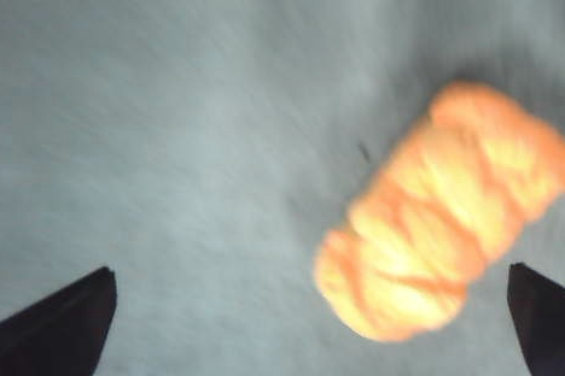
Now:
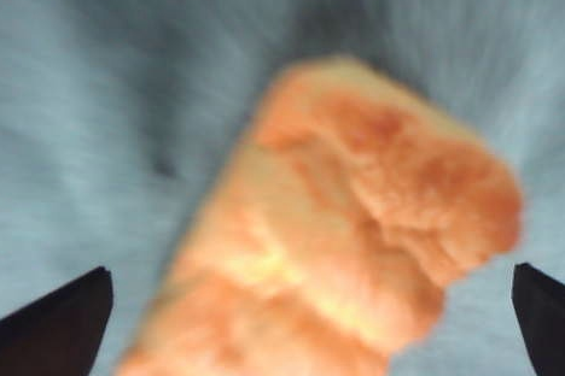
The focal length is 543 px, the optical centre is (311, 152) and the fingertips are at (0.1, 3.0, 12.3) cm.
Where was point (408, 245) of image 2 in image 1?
[507, 180]
